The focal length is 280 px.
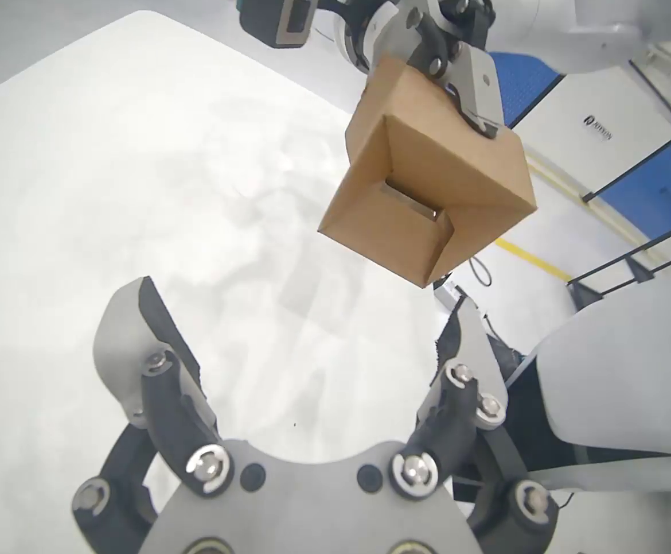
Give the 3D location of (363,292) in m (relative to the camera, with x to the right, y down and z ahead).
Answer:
(0.035, 0.020, 0.350)

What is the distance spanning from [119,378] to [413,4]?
242 mm

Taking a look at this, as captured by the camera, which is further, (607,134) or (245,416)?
(607,134)

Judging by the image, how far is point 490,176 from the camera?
0.391 ft

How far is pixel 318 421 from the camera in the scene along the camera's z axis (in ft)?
0.80

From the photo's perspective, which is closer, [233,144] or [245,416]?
[245,416]

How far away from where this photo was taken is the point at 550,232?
2372 mm

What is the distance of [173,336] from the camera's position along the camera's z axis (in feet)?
0.28

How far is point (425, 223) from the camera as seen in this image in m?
0.16

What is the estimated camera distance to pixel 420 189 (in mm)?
149

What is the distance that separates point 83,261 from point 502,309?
1.76m

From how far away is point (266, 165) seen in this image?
378 millimetres

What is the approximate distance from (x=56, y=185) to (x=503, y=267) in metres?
2.03

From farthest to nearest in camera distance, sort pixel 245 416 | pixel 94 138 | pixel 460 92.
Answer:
1. pixel 94 138
2. pixel 245 416
3. pixel 460 92

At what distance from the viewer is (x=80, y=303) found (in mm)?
196

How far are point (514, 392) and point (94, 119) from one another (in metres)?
0.87

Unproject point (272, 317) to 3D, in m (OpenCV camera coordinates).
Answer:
(-0.063, 0.040, 0.272)

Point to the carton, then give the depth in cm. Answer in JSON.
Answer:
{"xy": [422, 166], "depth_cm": 13.1}
